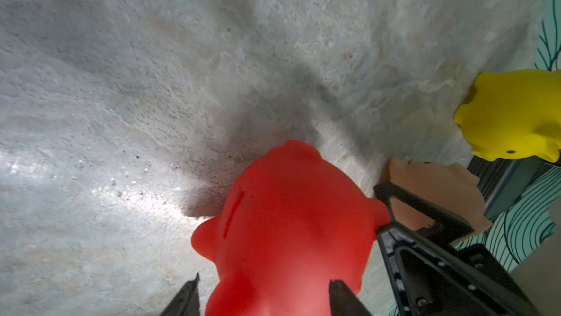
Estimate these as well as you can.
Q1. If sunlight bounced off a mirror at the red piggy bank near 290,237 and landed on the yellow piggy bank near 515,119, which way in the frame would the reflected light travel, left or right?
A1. right

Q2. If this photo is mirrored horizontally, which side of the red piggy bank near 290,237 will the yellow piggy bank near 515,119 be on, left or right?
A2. left

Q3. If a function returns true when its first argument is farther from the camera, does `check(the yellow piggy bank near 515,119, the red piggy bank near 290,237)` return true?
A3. yes

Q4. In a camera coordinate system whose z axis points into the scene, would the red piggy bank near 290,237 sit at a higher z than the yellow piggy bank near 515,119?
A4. no

